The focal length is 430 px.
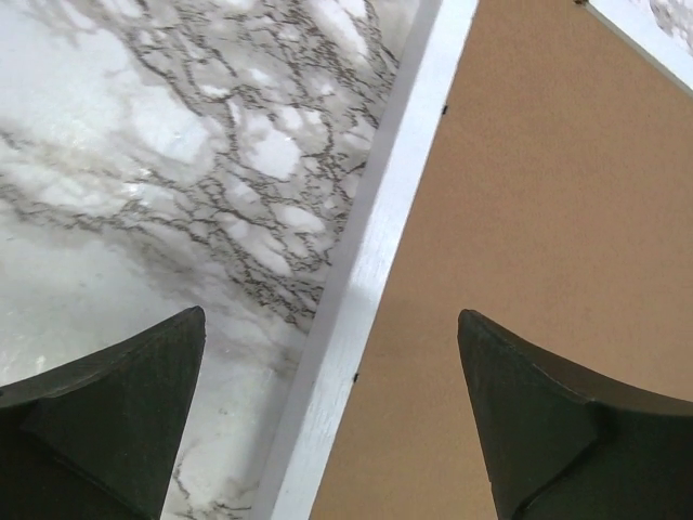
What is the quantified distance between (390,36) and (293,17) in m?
0.049

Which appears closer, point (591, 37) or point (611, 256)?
point (591, 37)

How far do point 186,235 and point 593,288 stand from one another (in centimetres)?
22.8

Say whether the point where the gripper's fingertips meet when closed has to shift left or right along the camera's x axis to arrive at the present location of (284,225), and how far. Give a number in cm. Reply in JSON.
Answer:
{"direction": "left", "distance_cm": 2.4}

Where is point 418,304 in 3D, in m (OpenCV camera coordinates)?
(0.033, 0.019, 0.204)

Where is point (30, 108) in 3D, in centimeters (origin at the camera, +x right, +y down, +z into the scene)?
(-11.8, -5.8, 15.5)

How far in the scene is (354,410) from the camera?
19.5 centimetres

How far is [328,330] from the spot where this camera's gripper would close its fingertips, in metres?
0.037

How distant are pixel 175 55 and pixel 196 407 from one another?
0.491ft

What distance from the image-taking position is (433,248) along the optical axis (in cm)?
20.4

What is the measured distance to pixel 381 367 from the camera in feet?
0.651

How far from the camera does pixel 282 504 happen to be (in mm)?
180

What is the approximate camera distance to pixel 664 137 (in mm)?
262

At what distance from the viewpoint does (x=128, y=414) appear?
0.319 ft

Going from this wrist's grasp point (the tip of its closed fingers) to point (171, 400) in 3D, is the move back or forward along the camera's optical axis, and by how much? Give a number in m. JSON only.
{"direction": "back", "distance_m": 0.029}

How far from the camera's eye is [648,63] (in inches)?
9.89

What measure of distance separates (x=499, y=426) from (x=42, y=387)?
103mm

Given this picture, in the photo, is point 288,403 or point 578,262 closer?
point 288,403

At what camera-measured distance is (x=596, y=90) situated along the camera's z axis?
238 millimetres

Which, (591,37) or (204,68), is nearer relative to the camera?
(204,68)

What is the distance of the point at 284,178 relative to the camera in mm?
193

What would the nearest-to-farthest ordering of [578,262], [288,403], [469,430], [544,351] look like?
1. [544,351]
2. [288,403]
3. [469,430]
4. [578,262]

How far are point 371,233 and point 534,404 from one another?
10.9 centimetres

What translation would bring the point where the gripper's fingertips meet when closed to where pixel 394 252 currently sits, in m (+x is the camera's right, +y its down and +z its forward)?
(0.027, -0.024, 0.041)

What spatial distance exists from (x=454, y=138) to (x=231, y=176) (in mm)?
106

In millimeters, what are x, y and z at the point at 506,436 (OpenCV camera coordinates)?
(39, 42, 105)

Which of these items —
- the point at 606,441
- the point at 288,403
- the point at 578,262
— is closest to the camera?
the point at 606,441
